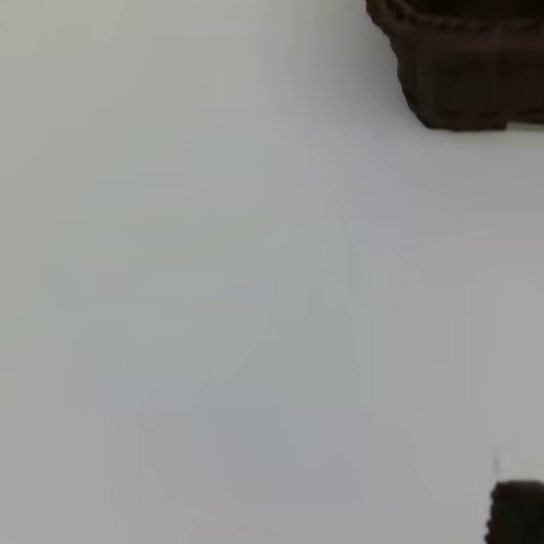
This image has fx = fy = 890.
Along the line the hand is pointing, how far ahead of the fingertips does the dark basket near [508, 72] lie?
~0.360m.
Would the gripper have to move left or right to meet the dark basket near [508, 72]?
Right.
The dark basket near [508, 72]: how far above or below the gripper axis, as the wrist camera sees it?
Up by 0.002m.
